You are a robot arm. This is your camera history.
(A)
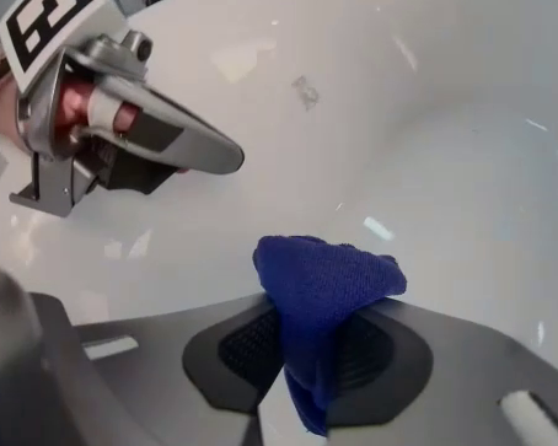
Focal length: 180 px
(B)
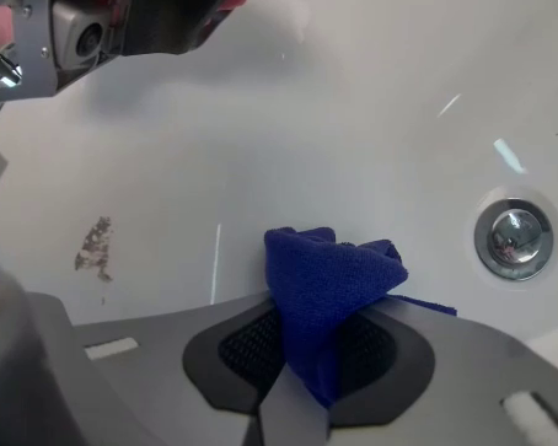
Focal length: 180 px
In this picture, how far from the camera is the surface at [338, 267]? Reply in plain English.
Seen from the camera, the surface at [338, 267] lies at a depth of 8.3 centimetres.
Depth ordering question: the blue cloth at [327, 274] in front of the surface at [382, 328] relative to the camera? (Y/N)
N
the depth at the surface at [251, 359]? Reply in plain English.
From the lens, the surface at [251, 359] is about 7.6 centimetres away.
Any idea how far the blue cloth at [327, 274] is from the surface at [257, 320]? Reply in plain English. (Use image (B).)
The straight-line distance between the blue cloth at [327, 274] and the surface at [257, 320] is 3.7 centimetres.
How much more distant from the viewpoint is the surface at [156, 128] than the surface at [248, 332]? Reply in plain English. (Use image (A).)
Behind the surface at [248, 332], at a greater camera distance, sits the surface at [156, 128], by 2.0 centimetres.
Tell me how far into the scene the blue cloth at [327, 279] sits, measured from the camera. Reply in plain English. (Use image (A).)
The blue cloth at [327, 279] lies at roughly 7.7 centimetres from the camera.
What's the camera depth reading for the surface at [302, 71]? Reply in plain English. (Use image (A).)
The distance from the camera to the surface at [302, 71] is 25.7 centimetres.
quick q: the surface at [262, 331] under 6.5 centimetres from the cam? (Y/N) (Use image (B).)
N
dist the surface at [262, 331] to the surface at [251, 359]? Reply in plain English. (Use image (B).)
In the real scene, the surface at [262, 331] and the surface at [251, 359] are separated by 1.4 centimetres, point to point.
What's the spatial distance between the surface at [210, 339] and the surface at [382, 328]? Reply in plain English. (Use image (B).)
Going straight from the surface at [210, 339] to the surface at [382, 328] covers 6.4 centimetres.
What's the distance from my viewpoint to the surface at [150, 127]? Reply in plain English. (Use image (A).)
Seen from the camera, the surface at [150, 127] lies at a depth of 9.4 centimetres.
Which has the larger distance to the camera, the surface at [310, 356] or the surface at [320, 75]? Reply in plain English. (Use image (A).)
Of the surface at [310, 356] and the surface at [320, 75], the one farther from the camera is the surface at [320, 75].
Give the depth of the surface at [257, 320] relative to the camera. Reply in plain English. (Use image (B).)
In camera coordinates, the surface at [257, 320] has a depth of 7.9 centimetres.
